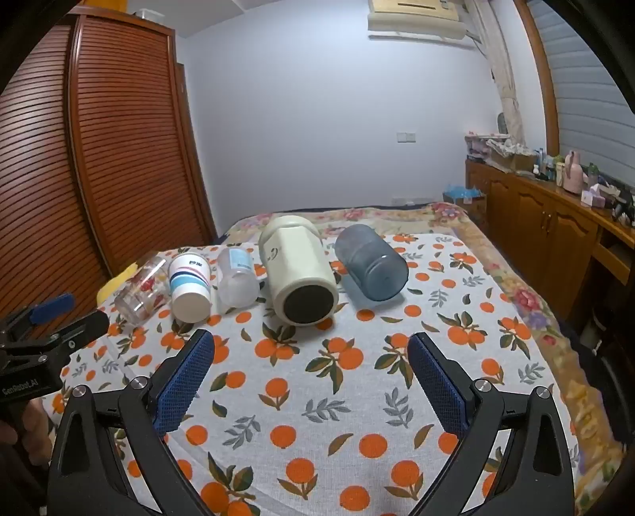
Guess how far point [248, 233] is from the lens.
~1.258 m.
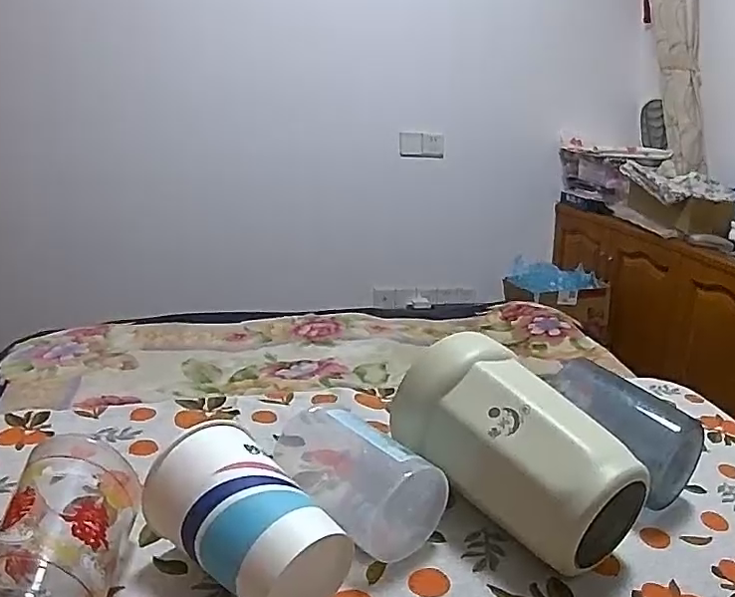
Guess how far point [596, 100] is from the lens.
~2.365 m.
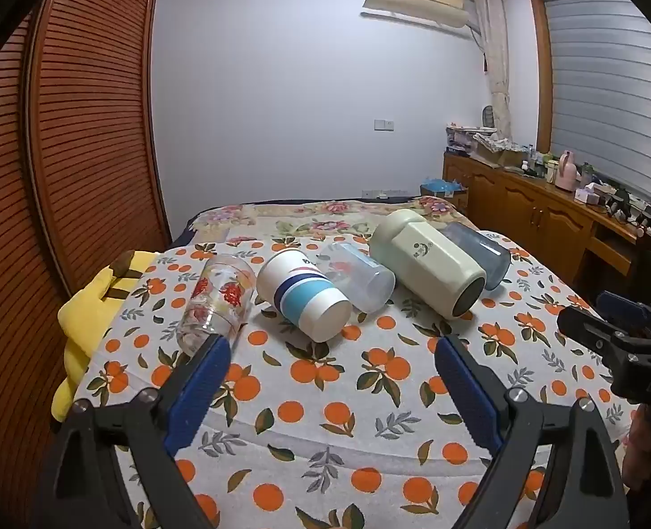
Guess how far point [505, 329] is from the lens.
~0.266 m.
